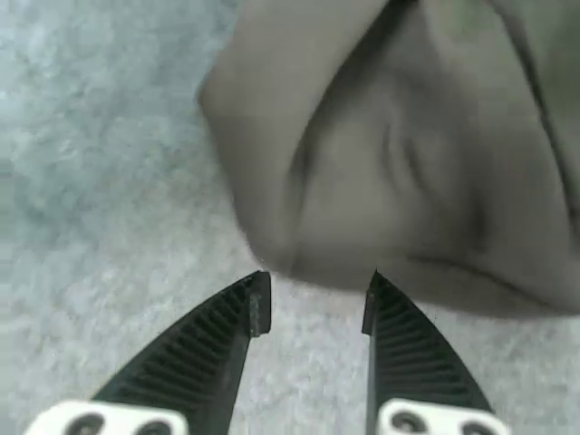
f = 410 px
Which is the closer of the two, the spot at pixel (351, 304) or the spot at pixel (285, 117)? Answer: The spot at pixel (285, 117).
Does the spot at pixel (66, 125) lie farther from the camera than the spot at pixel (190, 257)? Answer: No.
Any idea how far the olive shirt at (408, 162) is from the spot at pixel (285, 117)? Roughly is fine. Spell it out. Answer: Two inches.
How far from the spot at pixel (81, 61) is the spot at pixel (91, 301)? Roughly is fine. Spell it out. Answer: Four inches.
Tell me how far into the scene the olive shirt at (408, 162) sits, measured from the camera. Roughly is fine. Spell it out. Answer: Six inches.
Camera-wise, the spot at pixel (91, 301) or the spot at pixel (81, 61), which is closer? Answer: The spot at pixel (81, 61).
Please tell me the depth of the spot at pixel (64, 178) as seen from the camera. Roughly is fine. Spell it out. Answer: Six inches.
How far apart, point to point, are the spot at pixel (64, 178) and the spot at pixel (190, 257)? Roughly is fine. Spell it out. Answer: Two inches.
